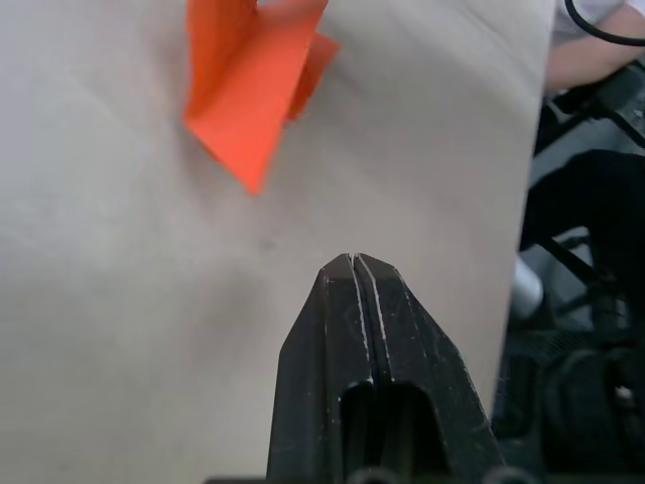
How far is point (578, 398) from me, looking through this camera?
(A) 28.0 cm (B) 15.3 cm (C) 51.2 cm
A
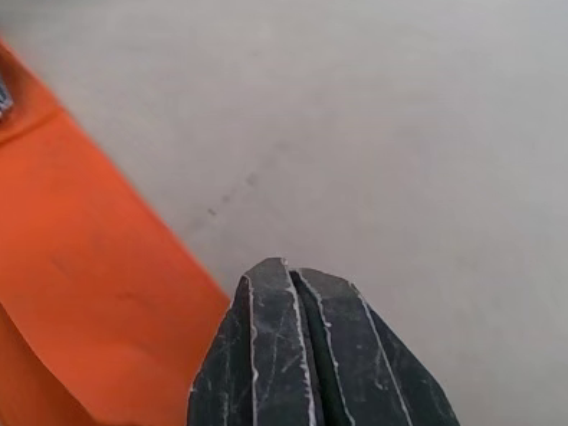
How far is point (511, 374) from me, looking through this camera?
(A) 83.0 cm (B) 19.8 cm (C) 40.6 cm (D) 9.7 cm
D
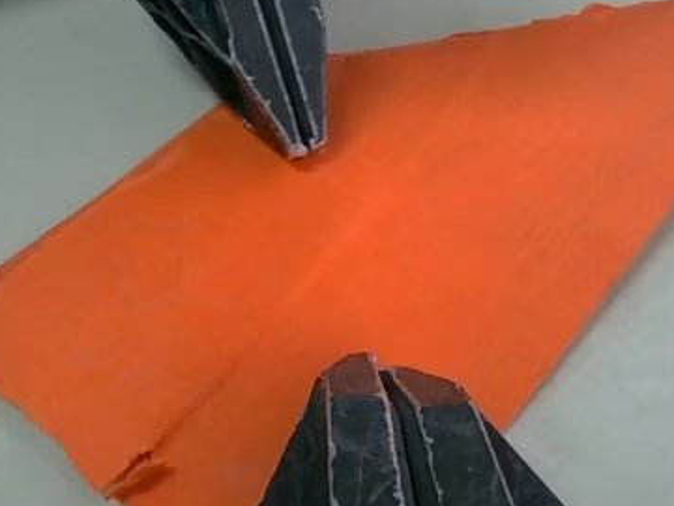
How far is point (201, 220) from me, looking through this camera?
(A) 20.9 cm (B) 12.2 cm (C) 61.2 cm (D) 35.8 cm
B
